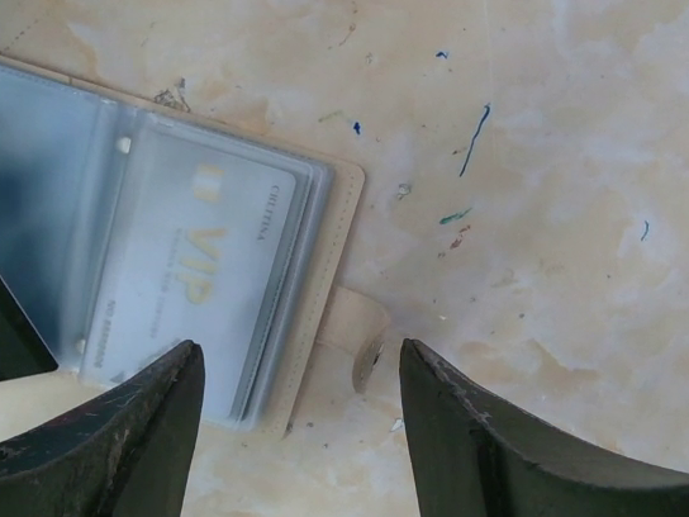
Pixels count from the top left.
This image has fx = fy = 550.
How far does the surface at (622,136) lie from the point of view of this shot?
18.6 centimeters

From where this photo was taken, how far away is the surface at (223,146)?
17.2 centimeters

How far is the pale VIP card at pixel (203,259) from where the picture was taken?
17.6 centimeters

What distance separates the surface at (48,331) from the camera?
18.4 centimeters

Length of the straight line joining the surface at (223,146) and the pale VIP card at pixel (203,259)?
3.6 centimeters

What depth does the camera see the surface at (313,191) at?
17.4 centimeters

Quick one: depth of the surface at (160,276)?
17.7 centimeters

